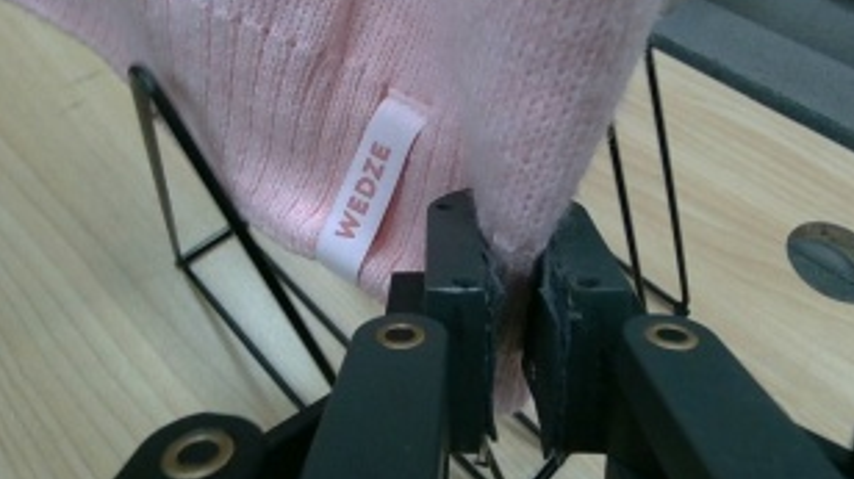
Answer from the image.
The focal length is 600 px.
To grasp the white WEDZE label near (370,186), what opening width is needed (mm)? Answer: 11 millimeters.
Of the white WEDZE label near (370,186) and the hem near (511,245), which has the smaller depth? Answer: The hem.
